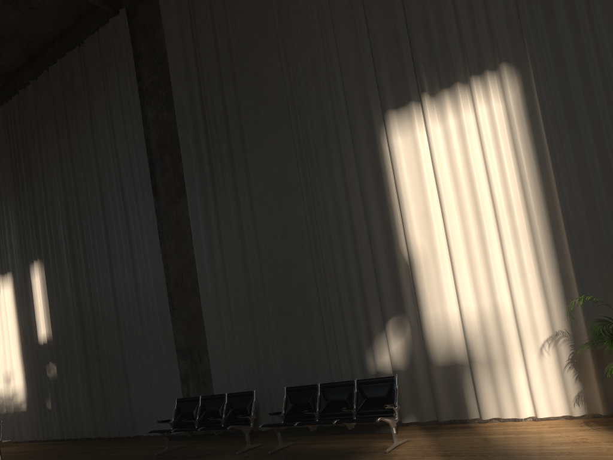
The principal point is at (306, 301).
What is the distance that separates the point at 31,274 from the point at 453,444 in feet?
36.6

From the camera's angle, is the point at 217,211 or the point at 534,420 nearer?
the point at 534,420

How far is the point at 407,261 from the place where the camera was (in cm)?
740

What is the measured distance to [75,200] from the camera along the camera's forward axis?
1179 centimetres

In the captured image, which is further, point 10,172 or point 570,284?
point 10,172

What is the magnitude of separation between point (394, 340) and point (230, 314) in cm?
313

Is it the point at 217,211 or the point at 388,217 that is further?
the point at 217,211

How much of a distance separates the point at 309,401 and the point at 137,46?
8.17 metres

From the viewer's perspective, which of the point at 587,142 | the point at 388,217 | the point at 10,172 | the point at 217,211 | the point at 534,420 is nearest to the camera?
the point at 587,142

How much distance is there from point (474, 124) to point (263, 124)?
3.51 metres

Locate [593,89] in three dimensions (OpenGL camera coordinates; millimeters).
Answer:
(3253, 2397, -5963)

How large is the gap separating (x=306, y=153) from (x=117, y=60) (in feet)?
17.7

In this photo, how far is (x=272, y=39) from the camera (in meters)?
8.54

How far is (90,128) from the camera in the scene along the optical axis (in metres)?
11.3

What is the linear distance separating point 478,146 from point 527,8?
1.67 metres

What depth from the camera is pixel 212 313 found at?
950 centimetres

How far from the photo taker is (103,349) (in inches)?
449

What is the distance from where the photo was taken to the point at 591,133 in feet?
19.7

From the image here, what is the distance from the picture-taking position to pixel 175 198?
33.5 ft

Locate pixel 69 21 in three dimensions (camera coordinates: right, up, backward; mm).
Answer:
(-5325, 6279, -11832)

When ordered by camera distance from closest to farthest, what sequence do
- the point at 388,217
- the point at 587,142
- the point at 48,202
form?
the point at 587,142
the point at 388,217
the point at 48,202

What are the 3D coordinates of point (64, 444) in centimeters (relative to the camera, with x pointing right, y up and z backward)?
(-550, -327, -1198)

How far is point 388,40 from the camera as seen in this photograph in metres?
7.41
